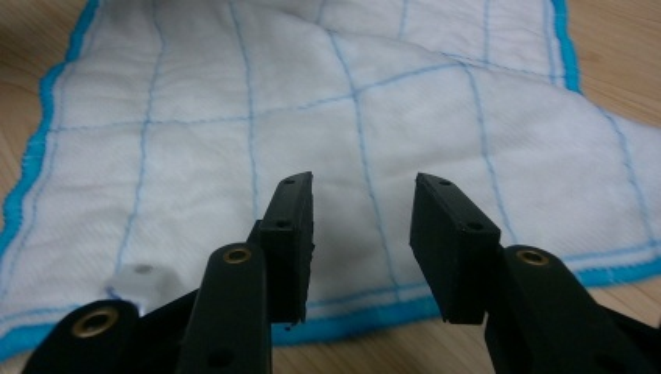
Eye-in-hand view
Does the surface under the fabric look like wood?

Yes, the surface has a light brown, wood-like look.

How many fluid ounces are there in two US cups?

16 fluid ounces

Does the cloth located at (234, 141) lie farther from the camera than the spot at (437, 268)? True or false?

True

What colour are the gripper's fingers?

The gripper's fingers are black.

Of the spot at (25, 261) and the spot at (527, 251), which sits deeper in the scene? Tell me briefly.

Farther: the spot at (25, 261)

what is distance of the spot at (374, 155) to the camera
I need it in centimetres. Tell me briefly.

That's 13.0 cm.

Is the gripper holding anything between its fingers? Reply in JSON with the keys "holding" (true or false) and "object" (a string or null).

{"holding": false, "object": null}

